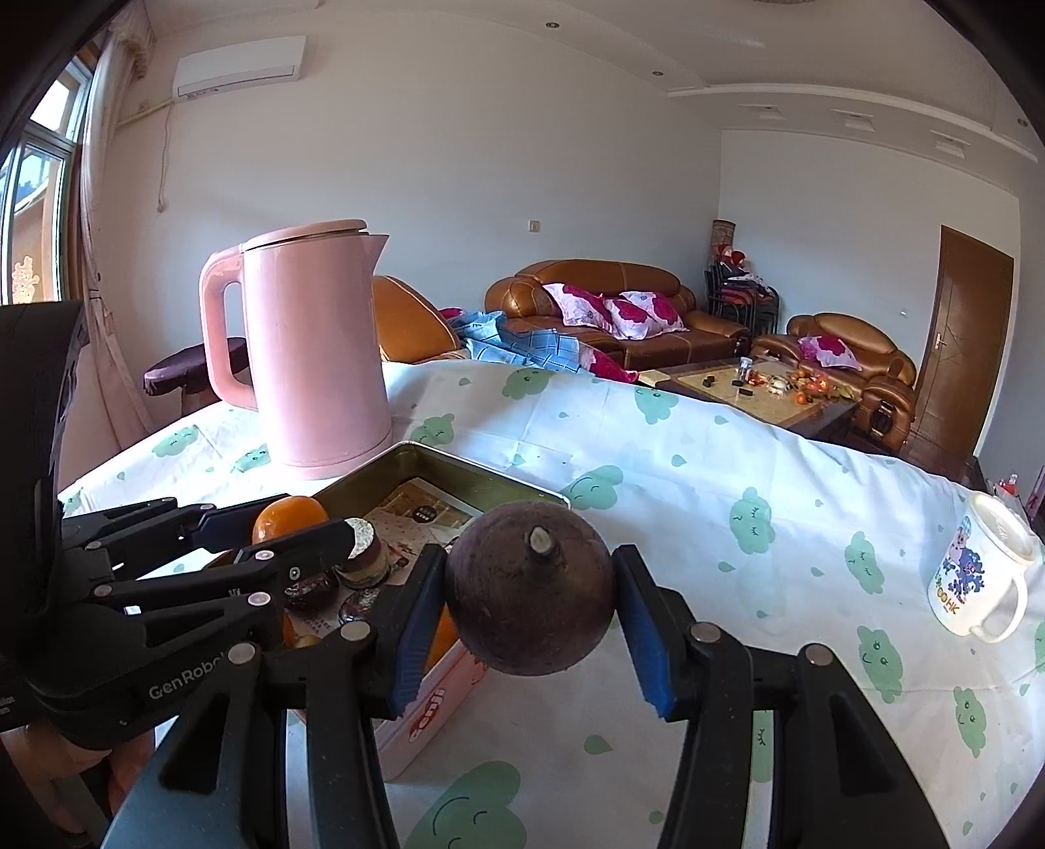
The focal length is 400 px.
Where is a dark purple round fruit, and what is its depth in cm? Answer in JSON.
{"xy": [528, 573], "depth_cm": 9.4}
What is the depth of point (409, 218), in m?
2.10
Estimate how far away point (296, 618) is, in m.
0.20
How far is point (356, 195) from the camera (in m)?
1.85
